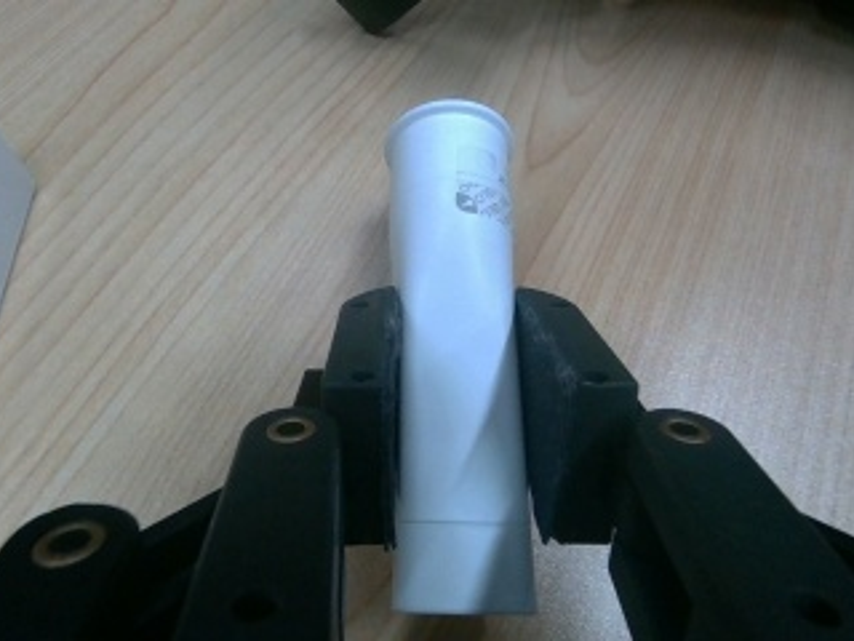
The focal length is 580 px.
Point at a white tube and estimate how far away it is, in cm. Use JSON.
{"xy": [455, 332], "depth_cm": 8.5}
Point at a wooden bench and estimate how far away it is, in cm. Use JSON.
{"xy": [700, 201], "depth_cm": 14.2}
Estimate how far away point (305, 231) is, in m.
0.140
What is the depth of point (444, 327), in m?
0.086
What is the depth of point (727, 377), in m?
0.120
